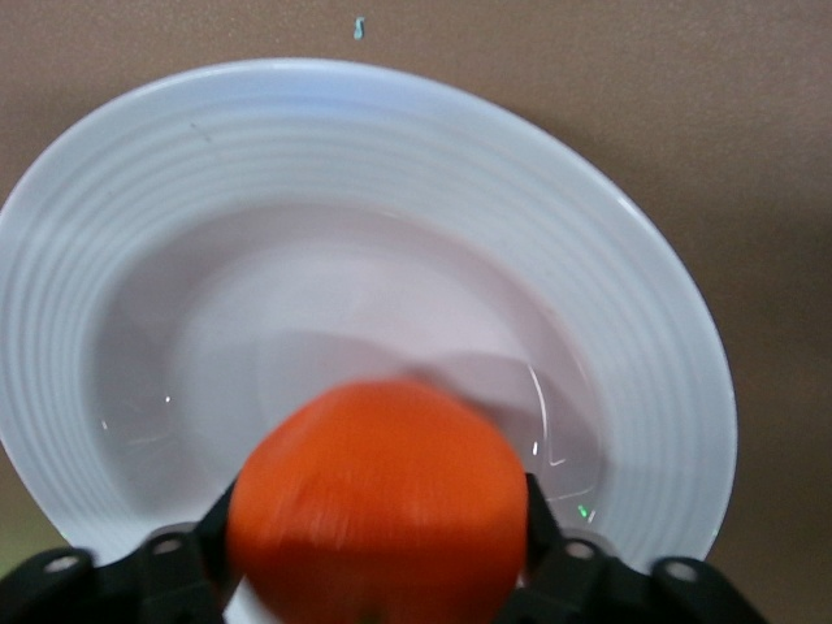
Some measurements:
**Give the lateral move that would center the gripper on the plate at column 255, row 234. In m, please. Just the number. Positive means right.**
-0.035

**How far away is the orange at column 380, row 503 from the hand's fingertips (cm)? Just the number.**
6.0

